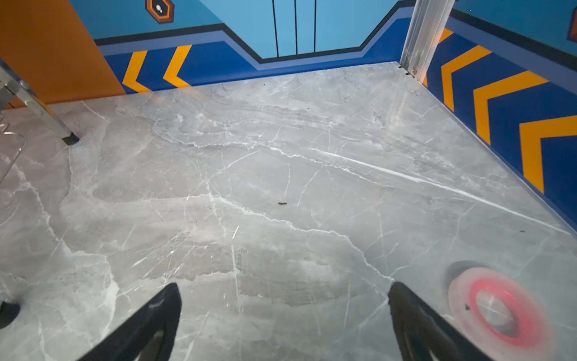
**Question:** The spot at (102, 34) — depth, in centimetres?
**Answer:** 35.0

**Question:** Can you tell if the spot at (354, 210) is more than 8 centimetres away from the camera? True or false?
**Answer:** True.

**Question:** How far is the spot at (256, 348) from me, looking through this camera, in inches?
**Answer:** 5.6

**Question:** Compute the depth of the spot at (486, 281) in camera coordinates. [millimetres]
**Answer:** 159

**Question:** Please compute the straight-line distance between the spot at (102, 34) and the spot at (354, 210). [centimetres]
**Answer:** 49.1

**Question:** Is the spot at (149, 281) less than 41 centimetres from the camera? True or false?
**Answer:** True.

